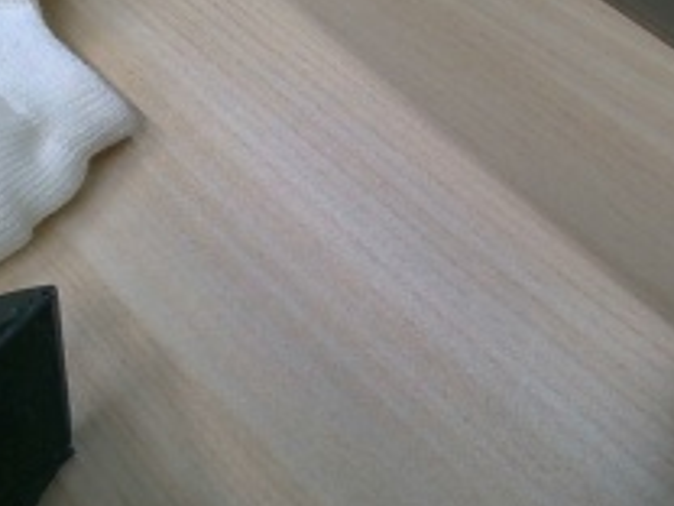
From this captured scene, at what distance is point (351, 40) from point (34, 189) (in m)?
0.06

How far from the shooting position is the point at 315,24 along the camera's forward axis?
13.1cm

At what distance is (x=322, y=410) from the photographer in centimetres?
9.7

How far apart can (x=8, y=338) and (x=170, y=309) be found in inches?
1.51

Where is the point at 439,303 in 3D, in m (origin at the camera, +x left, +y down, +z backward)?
(-0.015, 0.007, -0.105)

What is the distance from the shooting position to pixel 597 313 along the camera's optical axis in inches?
4.09

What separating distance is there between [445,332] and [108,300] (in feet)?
0.17

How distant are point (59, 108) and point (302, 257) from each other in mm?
44

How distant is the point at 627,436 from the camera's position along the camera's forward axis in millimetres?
95

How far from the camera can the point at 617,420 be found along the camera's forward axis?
9.7 cm

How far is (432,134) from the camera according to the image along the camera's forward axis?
0.12 metres

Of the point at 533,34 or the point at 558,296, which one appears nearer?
the point at 558,296

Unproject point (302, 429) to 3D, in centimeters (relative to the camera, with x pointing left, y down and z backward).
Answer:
(0.5, 2.4, -9.6)

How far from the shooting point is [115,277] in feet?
0.35

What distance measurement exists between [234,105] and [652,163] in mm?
71

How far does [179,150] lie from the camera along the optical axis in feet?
0.39

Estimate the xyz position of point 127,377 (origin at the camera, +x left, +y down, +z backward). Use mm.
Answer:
(30, 18, -100)

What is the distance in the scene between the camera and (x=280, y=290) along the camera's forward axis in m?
0.11

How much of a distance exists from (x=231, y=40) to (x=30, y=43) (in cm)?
3.5
